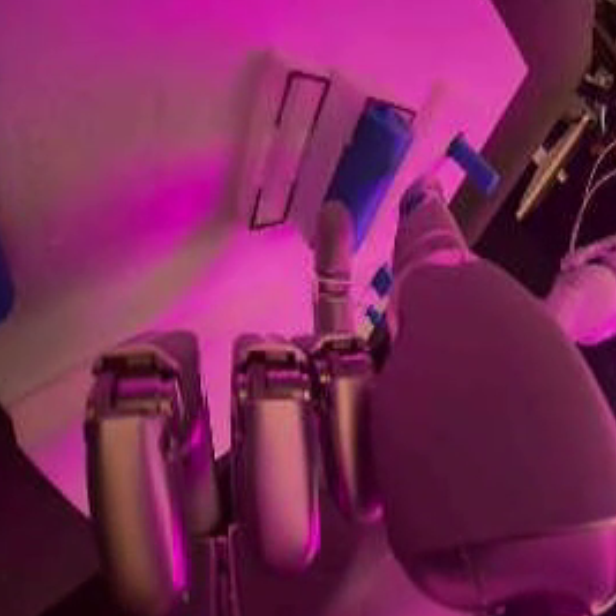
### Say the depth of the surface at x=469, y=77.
16.9 cm

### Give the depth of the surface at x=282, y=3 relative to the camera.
8.2 cm

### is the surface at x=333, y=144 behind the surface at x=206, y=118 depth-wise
Yes

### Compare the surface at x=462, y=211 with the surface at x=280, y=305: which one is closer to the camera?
The surface at x=280, y=305

